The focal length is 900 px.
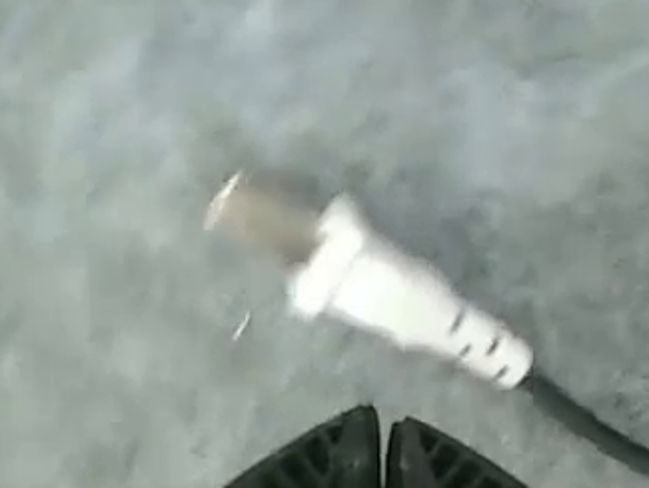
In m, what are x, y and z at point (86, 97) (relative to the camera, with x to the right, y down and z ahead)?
(-0.035, -0.022, 0.144)

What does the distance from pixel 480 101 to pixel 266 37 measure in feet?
0.109

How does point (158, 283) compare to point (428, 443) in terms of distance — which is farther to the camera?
point (158, 283)

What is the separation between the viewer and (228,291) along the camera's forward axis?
0.150m

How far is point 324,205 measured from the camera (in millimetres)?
144

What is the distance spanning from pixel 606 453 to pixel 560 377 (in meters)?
0.017

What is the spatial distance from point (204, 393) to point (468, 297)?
48 millimetres

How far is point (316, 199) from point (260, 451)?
0.152 feet

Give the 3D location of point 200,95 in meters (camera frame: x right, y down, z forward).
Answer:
(-0.018, -0.022, 0.142)

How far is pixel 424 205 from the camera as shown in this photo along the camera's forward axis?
0.143 metres

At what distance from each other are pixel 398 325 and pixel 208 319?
0.031 m

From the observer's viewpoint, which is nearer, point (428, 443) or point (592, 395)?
point (428, 443)

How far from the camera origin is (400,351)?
15.0 centimetres

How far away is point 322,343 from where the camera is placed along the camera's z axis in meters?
0.151

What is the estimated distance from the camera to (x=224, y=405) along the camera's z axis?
0.156 meters

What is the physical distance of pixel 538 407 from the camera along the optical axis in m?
0.151

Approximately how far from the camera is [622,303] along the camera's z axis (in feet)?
0.473

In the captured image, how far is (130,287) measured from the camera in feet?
0.498

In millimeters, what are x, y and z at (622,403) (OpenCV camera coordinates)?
(51, 27, 149)
